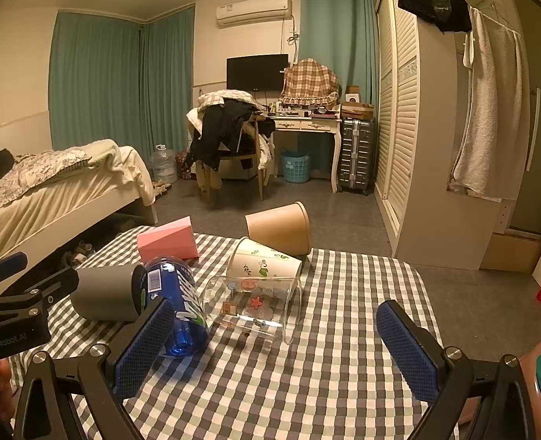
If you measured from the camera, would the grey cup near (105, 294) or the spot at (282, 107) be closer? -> the grey cup near (105, 294)
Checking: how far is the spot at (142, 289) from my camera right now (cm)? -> I'd estimate 23.6 cm.
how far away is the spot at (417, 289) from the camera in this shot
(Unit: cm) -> The camera is 30.2 cm from the spot at (417, 289).
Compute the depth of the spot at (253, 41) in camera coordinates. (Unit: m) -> 2.240 m, roughly.
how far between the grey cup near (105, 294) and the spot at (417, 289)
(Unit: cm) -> The distance is about 41.4 cm.
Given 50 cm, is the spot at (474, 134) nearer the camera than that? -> No.
